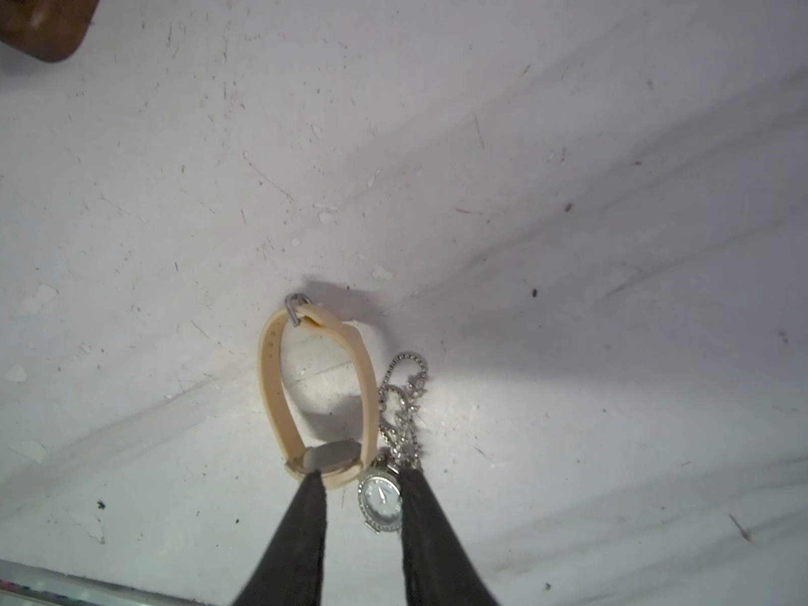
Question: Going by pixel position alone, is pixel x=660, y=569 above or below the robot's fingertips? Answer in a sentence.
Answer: In the image, pixel x=660, y=569 is below the robot's fingertips.

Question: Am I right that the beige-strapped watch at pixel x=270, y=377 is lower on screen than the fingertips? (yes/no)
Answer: No.

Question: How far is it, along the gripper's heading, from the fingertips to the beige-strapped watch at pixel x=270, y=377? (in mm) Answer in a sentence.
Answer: For the fingertips to be even with the beige-strapped watch at pixel x=270, y=377, the arm must advance 69 millimeters.

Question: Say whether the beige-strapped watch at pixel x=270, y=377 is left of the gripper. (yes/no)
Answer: Yes

